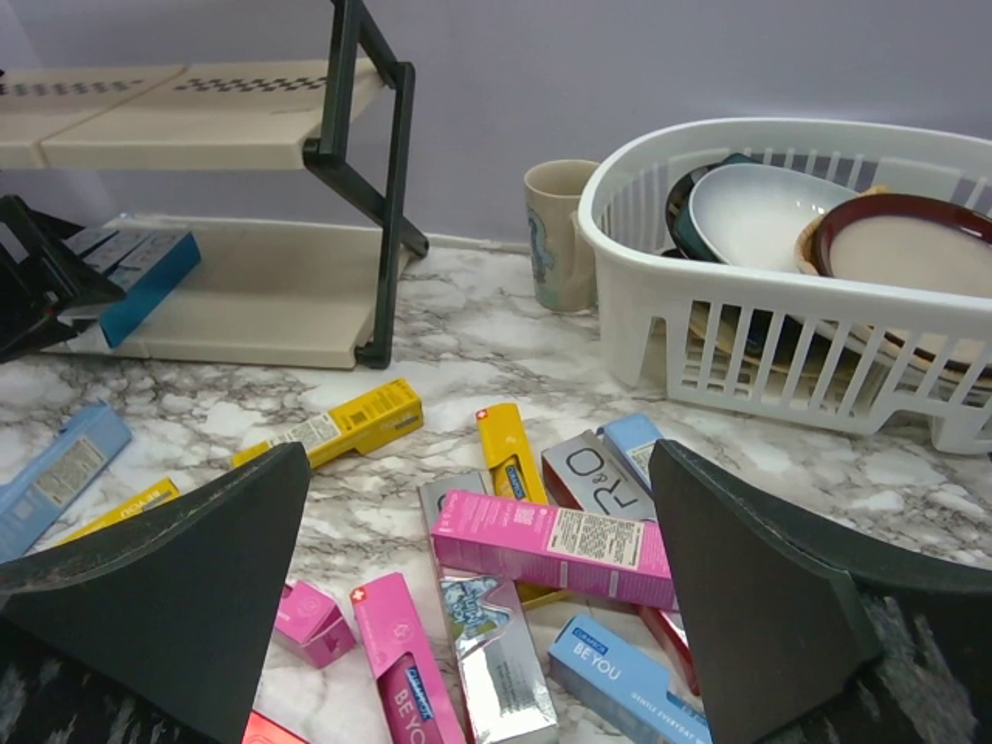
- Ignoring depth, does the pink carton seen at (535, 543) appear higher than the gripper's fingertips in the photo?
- No.
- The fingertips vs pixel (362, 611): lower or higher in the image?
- In the image, the fingertips appear higher than pixel (362, 611).
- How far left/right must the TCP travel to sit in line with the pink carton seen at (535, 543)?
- I'd say 2.8 cm right.
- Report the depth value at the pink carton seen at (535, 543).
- The pink carton seen at (535, 543) sits about 37.0 cm away.
